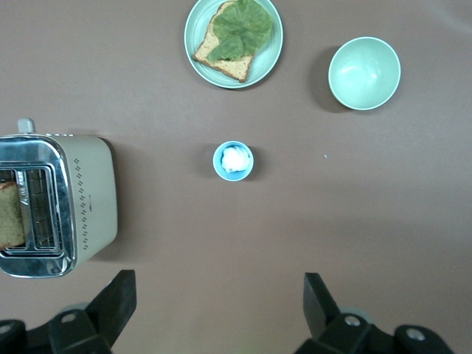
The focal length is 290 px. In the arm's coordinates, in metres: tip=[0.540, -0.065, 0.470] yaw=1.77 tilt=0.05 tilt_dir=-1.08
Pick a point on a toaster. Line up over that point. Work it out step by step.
Toaster: pixel (61, 172)
Spot straight below the gripper: (243, 186)
Gap right in the picture ~ -0.295 m
Gap up in the picture ~ 0.048 m
Picture right, in the arm's axes = (cos(yaw), sin(yaw)) = (cos(1.77), sin(1.77)) = (-0.198, 0.980)
Picture up, in the arm's axes = (-sin(yaw), cos(yaw)) = (-0.980, -0.198)
Move = gap right * picture right + gap up * picture up = -0.295 * (-0.198, 0.980) + 0.048 * (-0.980, -0.198) = (0.011, -0.299) m
New position = tip + move = (0.540, -0.065) + (0.011, -0.299) = (0.551, -0.364) m
Distance to move = sqrt(0.011**2 + (-0.299)**2) = 0.299 m
Lined up before the move (within 0.02 m)? 0.299 >= 0.02, so no
